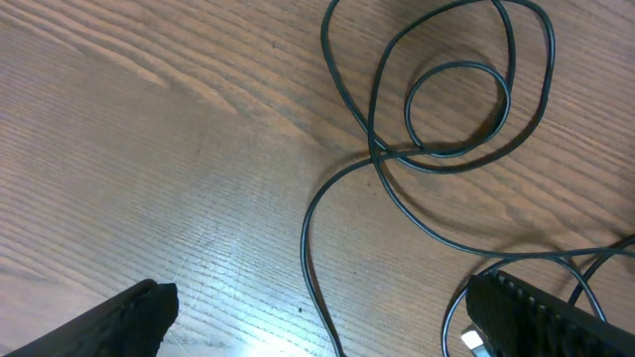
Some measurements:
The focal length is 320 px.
<question>Looking at this photo, what's the depth of pixel [540, 127]?</question>
<answer>around 27.3 centimeters</answer>
<question>Out of pixel [516, 323] and pixel [116, 221], which is closer in?</question>
<answer>pixel [516, 323]</answer>
<question>Camera-to-pixel [13, 127] range?</question>
<answer>around 25.9 centimeters</answer>
<question>Pixel [540, 127] and pixel [516, 323]: distance?</question>
<answer>around 25.4 centimeters</answer>
<question>In this picture, how far from the camera is pixel [51, 145]?</question>
<answer>around 26.0 centimeters</answer>
